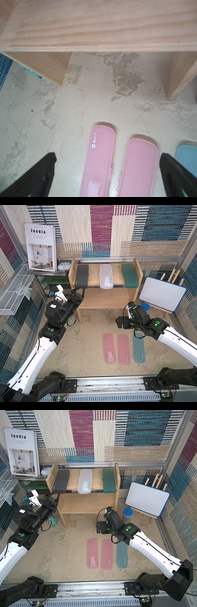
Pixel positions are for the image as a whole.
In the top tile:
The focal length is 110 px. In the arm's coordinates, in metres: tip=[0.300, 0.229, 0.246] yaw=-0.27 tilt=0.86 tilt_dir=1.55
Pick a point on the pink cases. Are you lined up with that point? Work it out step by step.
Pink cases: at (100, 153)
Going straight down, the gripper lands at: (131, 149)
Error right in the picture: about -0.086 m
Error up in the picture: about -0.013 m
Picture right, in the arm's axes = (cos(yaw), sin(yaw)) = (cos(-0.27), sin(-0.27)) = (0.964, -0.267)
Picture up, in the arm's axes = (-sin(yaw), cos(yaw)) = (0.267, 0.964)
Move = error right * picture right + error up * picture up = -0.086 * (0.964, -0.267) + (-0.013) * (0.267, 0.964) = (-0.086, 0.010) m
New position = tip + move = (0.300, 0.229) + (-0.086, 0.010) = (0.214, 0.239) m
Length of the move = sqrt((-0.086)^2 + 0.010^2) = 0.087 m
Lined up (within 0.02 m)? 0.087 >= 0.02, so no
